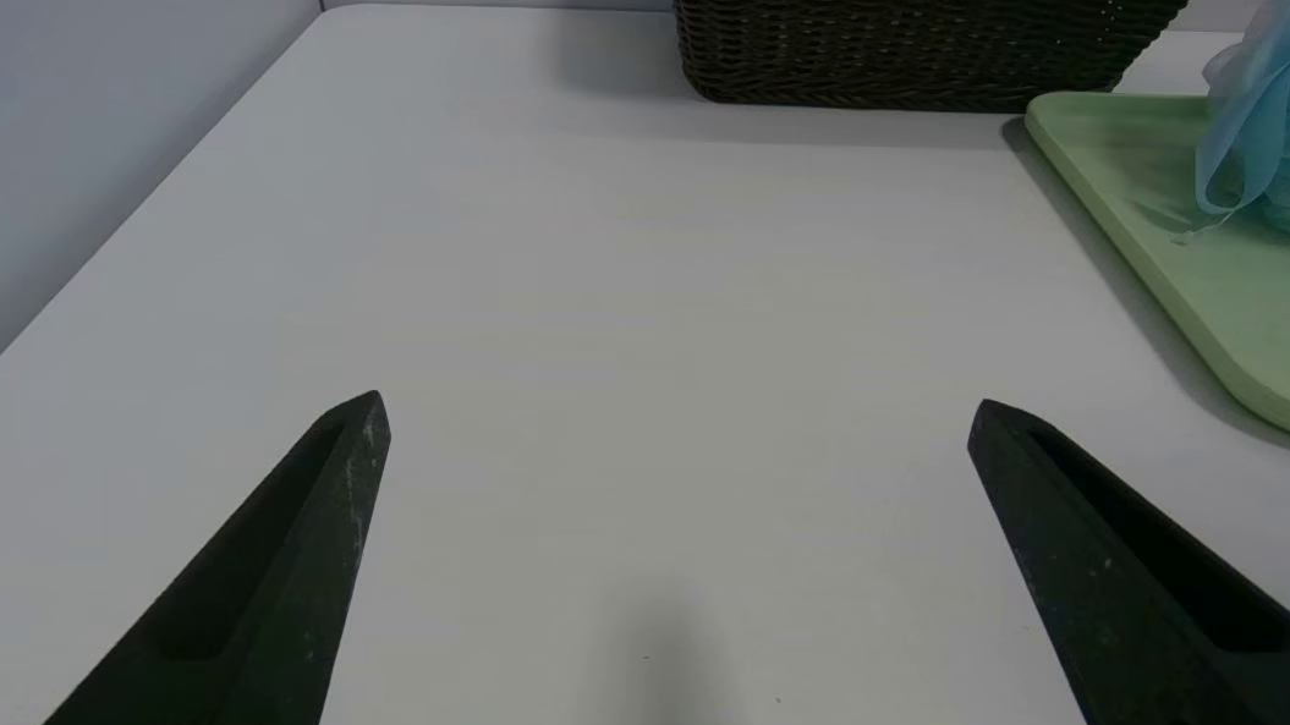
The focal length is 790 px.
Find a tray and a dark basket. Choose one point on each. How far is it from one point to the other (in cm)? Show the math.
Tray: at (1282, 302), depth ≈ 30.7 cm
Dark basket: at (955, 55), depth ≈ 41.3 cm
Offset in the image plane ≈ 17.1 cm
Depth offset = 41.3 − 30.7 = 10.6 cm
Distance = √(offset in the image plane² + depth offset²) = √(17.1² + 10.6²) = 20.1 cm
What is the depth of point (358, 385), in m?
0.27
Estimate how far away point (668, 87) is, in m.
0.46
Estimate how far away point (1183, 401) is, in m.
0.27
